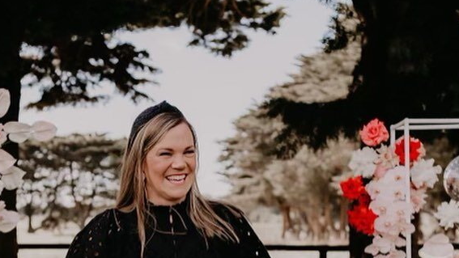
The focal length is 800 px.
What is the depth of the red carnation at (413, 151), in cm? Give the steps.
Edges: (394, 150), (424, 150)
Physical size ≈ 16.8 cm
Size in the image = 424 - 394 = 30 px
Depth = focal length × physical size / size in the image = 800 × 16.8 / 30 = 448.0 cm
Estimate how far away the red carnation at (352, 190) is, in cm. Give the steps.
Edges: (339, 192), (365, 185)
Physical size ≈ 14.7 cm
Size in the image = √((365 - 339)² + (192 - 185)²) = 27 px
Depth = focal length × physical size / size in the image = 800 × 14.7 / 27 = 435.6 cm
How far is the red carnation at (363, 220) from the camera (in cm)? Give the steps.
Edges: (362, 204), (362, 234)
Physical size ≈ 17.1 cm
Size in the image = 234 - 204 = 30 px
Depth = focal length × physical size / size in the image = 800 × 17.1 / 30 = 456.0 cm
